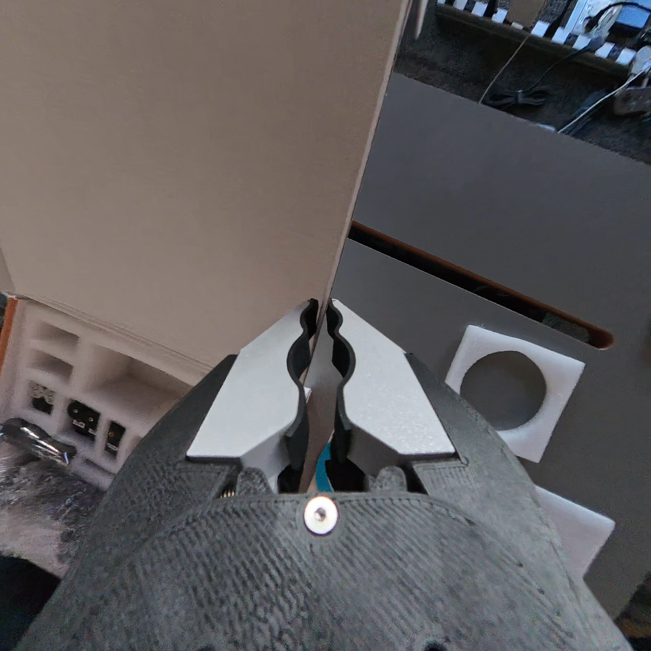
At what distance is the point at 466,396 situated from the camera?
0.309m

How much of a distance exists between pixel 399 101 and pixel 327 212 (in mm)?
236

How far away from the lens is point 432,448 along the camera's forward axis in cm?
6.6

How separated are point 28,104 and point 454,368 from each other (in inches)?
16.13

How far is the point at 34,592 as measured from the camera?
36.1cm

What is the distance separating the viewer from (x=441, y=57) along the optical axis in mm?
901

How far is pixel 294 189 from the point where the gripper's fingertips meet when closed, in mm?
71

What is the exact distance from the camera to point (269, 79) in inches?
5.65

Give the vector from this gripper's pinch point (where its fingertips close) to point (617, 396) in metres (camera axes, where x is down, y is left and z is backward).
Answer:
(0.088, -0.308, -0.134)

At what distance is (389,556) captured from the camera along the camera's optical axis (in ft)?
0.148

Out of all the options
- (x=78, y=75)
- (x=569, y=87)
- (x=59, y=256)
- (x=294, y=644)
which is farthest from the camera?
(x=569, y=87)

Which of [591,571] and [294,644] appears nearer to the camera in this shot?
[294,644]

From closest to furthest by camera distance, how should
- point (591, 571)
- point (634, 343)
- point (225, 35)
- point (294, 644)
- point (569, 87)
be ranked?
point (294, 644)
point (225, 35)
point (634, 343)
point (591, 571)
point (569, 87)

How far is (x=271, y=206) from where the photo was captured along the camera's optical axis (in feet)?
0.565

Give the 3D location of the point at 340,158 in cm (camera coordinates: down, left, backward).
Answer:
(-8.9, -0.8, -14.7)

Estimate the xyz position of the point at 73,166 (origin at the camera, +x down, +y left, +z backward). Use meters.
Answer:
(-0.114, 0.181, -0.196)

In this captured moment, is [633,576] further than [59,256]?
Yes

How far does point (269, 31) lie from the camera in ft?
0.445

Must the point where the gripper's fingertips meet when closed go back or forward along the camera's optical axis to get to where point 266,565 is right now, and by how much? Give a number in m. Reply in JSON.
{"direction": "back", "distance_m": 0.109}

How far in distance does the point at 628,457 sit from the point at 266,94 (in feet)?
1.518

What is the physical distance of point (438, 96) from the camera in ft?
0.953

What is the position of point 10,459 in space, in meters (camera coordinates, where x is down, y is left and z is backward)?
(0.156, 0.368, -0.319)

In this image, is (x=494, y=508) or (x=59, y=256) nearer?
(x=494, y=508)

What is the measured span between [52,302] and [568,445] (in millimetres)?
567

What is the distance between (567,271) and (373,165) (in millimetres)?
234

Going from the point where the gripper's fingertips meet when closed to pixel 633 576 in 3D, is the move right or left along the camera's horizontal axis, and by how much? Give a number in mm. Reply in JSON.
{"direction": "right", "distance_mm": 336}

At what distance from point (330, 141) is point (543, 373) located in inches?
12.24
